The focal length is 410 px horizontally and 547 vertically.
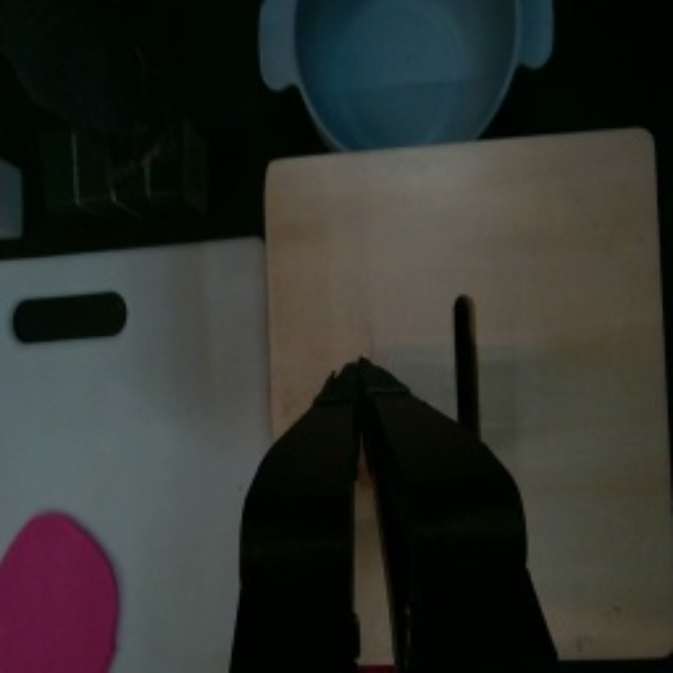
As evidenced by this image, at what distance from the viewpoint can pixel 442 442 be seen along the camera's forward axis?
0.087 meters

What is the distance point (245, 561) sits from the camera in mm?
72

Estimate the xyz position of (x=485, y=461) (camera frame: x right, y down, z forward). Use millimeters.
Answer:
(30, 18, 81)

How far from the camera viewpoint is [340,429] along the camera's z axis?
96 millimetres

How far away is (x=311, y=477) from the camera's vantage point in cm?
8.0

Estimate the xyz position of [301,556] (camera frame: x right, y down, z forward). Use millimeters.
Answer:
(-6, 29, 71)

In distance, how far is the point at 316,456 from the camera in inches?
3.38

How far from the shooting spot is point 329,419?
99mm

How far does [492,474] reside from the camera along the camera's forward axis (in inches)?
3.04

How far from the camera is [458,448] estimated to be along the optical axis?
0.085 m
